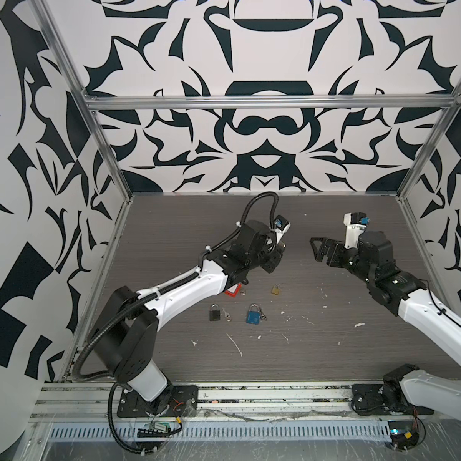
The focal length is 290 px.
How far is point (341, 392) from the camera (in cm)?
77.2
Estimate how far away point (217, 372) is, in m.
0.803
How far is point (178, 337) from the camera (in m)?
0.862
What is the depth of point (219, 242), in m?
0.672
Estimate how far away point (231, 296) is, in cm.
94.2
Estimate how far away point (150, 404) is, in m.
0.630
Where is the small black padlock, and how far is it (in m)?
(214, 314), 0.901 m
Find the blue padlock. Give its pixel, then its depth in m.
(252, 317), 0.891 m
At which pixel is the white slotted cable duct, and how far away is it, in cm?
(352, 429), 72.1 cm
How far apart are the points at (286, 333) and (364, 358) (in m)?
0.227
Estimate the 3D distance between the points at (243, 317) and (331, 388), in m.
0.310
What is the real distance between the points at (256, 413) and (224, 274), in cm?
42.2
